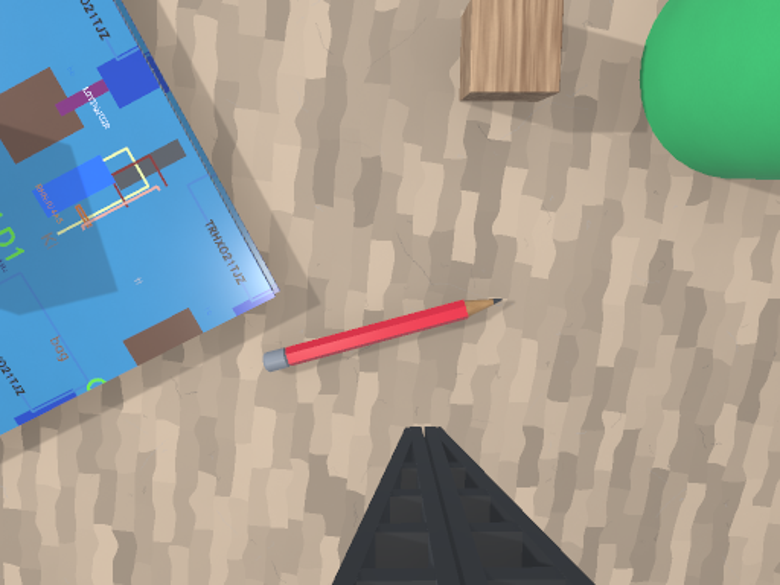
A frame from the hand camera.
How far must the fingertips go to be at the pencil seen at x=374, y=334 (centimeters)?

approximately 11 cm

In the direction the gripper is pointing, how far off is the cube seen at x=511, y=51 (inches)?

approximately 3 in

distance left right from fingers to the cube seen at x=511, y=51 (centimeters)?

3 cm right

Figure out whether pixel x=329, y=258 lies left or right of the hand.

left

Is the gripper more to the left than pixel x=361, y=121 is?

no

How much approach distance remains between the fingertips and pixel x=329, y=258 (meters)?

approximately 0.11 m

